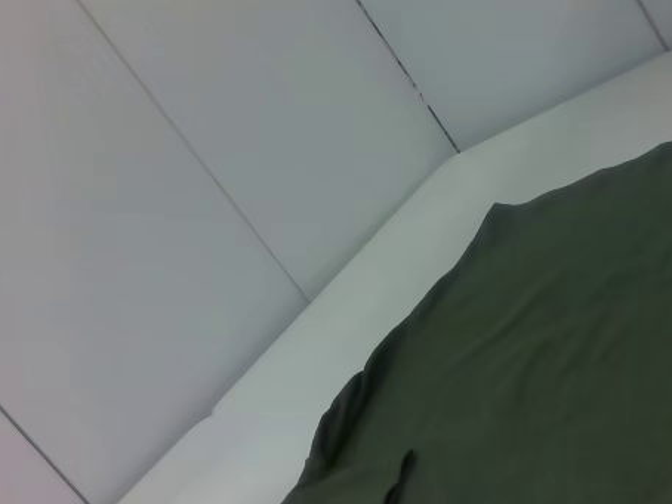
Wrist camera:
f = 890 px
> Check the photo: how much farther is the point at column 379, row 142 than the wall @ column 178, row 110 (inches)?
My estimate is 7.8 inches.
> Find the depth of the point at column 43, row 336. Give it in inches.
About 40.2 inches from the camera.
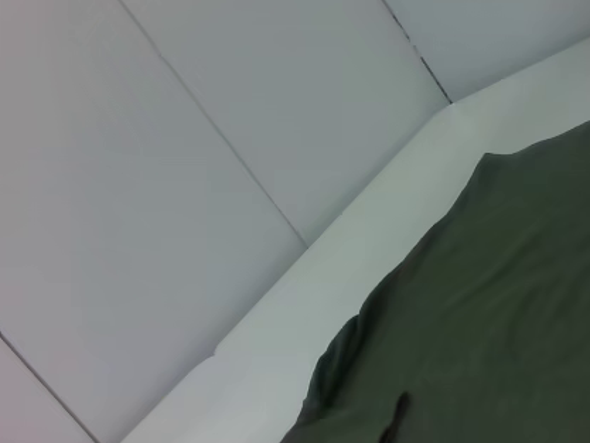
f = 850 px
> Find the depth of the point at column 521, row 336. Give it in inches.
About 22.7 inches from the camera.
